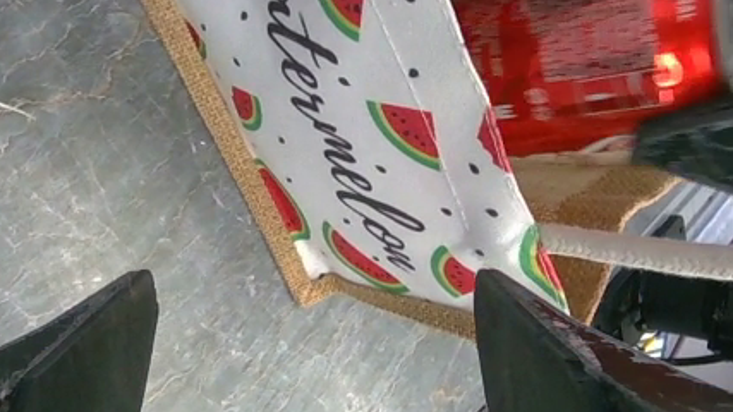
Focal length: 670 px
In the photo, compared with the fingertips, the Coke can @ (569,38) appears higher.
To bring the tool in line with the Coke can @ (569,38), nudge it right.
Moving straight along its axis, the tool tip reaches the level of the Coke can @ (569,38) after 3.0 inches.
